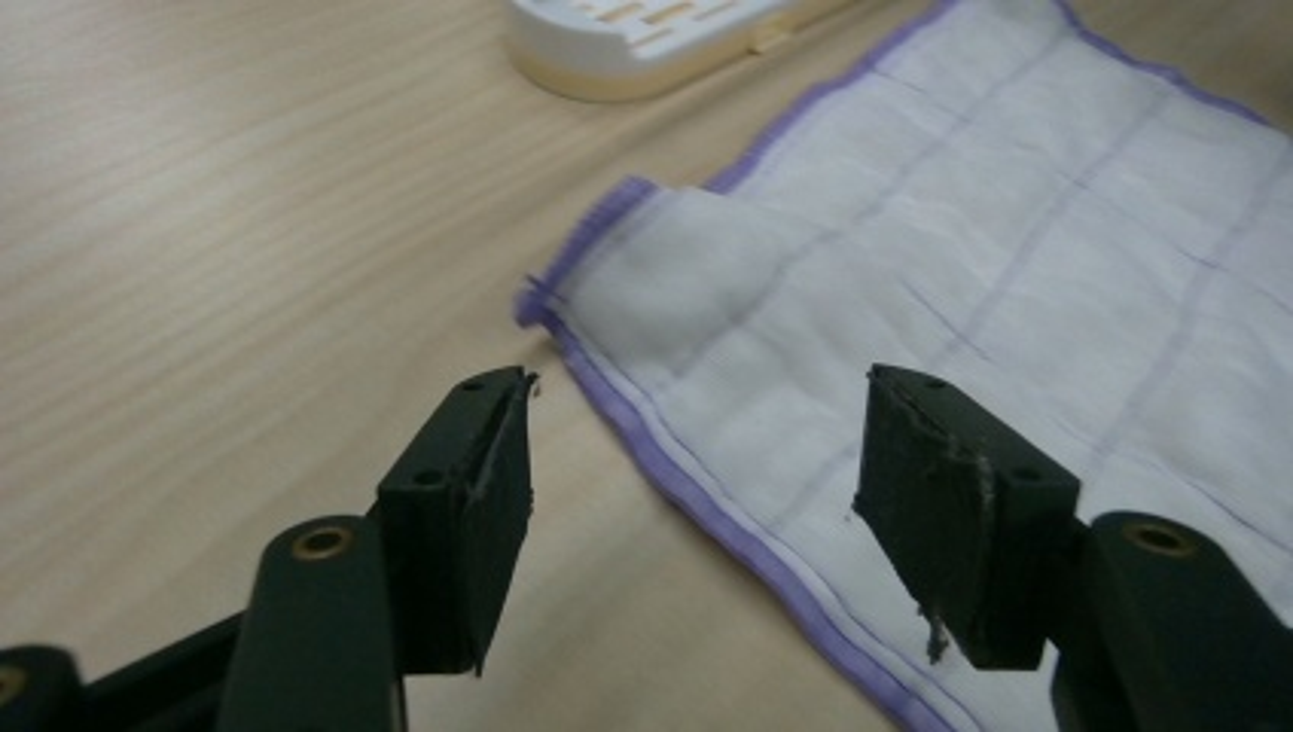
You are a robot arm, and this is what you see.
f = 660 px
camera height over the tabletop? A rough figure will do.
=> The camera is at 145 millimeters.
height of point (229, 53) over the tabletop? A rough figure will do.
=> Its height is 0 millimeters.
